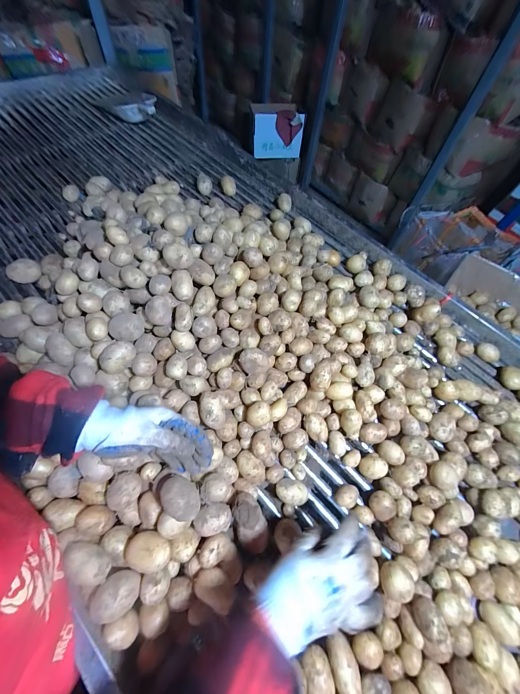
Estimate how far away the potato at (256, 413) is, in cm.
48.1
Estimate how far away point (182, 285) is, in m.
0.495
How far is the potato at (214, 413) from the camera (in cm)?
46.6
